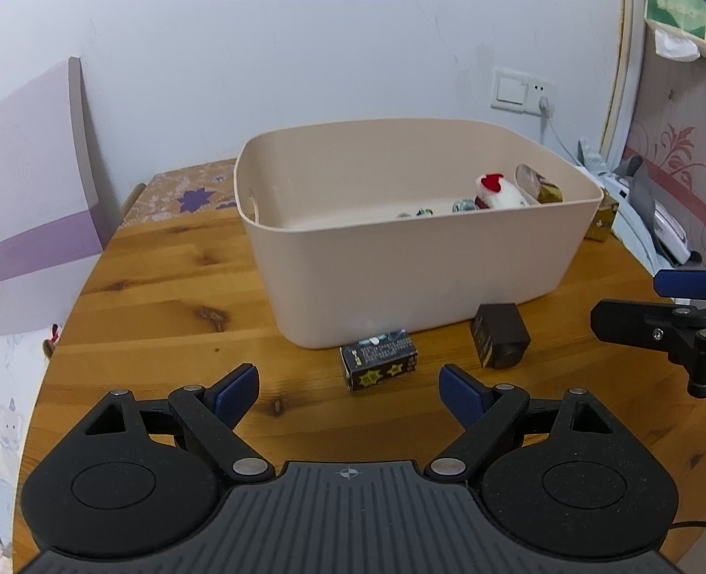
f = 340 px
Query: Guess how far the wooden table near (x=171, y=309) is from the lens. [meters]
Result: 0.289 meters.
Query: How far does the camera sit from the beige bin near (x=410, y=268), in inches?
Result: 7.9 inches.
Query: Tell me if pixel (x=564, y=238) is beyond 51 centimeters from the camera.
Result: Nope.
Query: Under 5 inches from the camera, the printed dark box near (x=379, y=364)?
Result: Nope.
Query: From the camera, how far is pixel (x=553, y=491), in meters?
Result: 0.047 meters.
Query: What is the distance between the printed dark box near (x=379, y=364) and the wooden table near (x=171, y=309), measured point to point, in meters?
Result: 0.206 meters.
